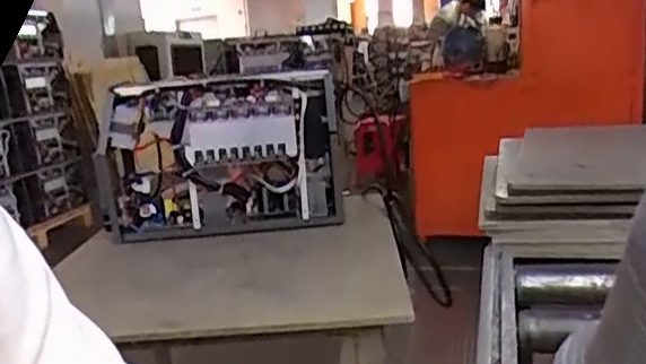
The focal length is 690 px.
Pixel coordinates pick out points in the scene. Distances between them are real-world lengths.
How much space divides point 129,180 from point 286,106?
1.182ft

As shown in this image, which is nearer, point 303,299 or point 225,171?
point 303,299

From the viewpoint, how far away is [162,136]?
1353mm

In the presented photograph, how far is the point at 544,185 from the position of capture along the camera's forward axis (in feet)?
3.312

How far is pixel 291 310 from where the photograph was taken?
40.07 inches

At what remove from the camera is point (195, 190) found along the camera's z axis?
4.538 feet

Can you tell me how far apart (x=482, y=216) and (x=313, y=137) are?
1.305ft

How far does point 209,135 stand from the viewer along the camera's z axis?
1.360m

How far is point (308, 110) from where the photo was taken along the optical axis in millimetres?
1341

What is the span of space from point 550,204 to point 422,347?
1128 millimetres

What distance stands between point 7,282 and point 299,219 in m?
1.117

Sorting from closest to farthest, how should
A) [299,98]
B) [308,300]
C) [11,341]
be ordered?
1. [11,341]
2. [308,300]
3. [299,98]

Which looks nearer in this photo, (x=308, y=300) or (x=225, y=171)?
(x=308, y=300)

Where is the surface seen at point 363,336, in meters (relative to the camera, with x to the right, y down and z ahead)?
(0.055, 0.211, 0.945)

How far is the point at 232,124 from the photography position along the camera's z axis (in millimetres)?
1358

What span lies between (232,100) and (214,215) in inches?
9.34

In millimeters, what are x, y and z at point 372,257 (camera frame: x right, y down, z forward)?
(76, 116, 1068)

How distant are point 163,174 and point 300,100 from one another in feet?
1.059

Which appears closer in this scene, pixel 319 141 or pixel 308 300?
pixel 308 300

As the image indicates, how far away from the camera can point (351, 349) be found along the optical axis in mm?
961

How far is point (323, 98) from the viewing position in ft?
4.385

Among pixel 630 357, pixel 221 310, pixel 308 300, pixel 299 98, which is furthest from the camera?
pixel 299 98

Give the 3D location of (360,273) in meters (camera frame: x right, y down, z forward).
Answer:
(0.056, 0.134, 1.013)
